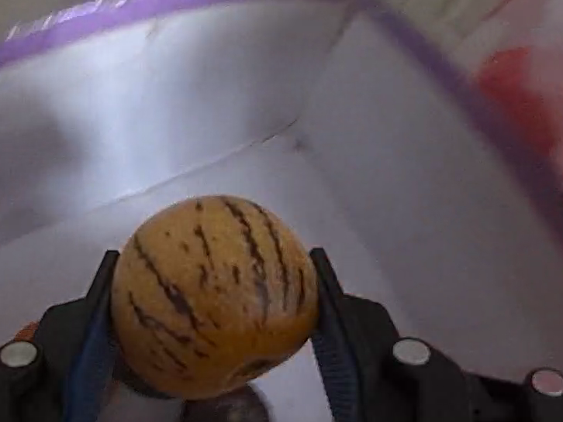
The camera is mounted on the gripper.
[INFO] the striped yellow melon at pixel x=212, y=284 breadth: 4.4 centimeters
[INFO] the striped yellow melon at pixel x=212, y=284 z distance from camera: 8.4 centimeters
